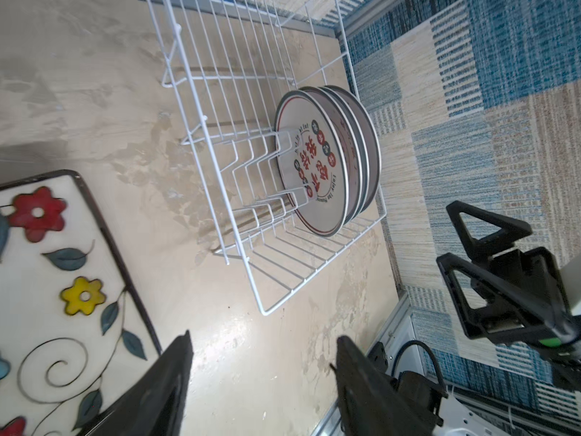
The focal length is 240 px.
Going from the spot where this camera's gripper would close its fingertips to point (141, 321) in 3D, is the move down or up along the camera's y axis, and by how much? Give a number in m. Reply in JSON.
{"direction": "down", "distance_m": 0.054}

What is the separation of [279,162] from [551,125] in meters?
0.525

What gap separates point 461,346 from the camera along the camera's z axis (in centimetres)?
76.1

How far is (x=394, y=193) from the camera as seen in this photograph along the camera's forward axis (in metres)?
0.747

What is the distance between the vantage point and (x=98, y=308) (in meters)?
0.221

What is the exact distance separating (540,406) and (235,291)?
83.5cm

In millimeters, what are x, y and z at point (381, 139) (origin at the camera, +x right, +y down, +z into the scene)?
(256, -211, 725)

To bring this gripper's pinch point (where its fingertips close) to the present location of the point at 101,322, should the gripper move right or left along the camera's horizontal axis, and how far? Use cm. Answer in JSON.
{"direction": "left", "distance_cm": 17.4}

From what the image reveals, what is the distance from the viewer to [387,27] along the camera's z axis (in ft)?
2.068

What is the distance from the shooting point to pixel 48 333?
0.638ft

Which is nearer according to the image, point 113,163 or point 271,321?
point 113,163

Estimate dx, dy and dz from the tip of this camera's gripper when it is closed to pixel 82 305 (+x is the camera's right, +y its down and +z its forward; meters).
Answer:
(-0.186, 0.029, 0.116)

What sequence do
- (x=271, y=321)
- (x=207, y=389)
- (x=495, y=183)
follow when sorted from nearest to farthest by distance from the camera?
(x=207, y=389), (x=271, y=321), (x=495, y=183)

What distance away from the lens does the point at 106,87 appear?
0.867 feet

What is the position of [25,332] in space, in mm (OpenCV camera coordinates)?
(-223, 91, 185)

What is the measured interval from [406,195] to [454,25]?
14.64 inches

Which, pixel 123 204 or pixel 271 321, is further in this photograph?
pixel 271 321

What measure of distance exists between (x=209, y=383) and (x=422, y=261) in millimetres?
656

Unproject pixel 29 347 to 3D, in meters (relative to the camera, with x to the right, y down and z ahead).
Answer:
(-0.220, 0.103, 0.186)

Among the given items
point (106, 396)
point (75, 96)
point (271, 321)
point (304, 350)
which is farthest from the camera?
point (304, 350)

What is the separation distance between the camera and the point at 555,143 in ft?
1.704

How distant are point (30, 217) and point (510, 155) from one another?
2.602 feet

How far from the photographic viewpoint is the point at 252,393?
380 millimetres

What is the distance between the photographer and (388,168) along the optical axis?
0.737m

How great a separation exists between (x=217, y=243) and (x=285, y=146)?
0.188m

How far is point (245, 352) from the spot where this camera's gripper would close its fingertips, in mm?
322

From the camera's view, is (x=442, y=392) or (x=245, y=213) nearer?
(x=245, y=213)
